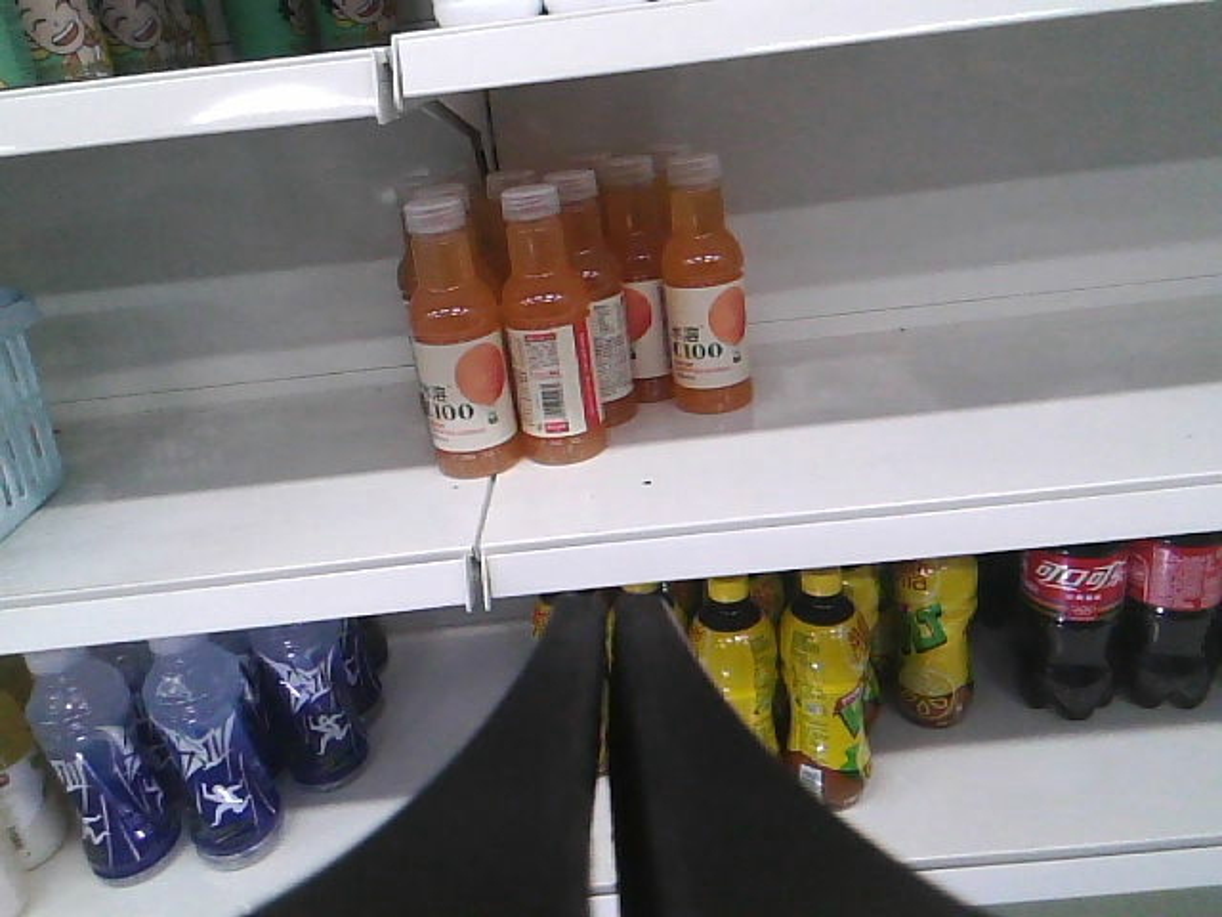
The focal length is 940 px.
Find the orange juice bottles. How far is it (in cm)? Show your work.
Location: (556, 316)
Edge pixels: (529, 184), (566, 463)
Size in pixels = √((566 − 529)² + (463 − 184)²) = 281 px
Actual size ≈ 19.9 cm
Depth = focal length × actual size / size in pixels = 940 × 19.9 / 281 = 66.6 cm
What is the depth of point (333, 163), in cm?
84.1
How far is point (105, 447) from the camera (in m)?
0.83
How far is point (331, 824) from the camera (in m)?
0.80
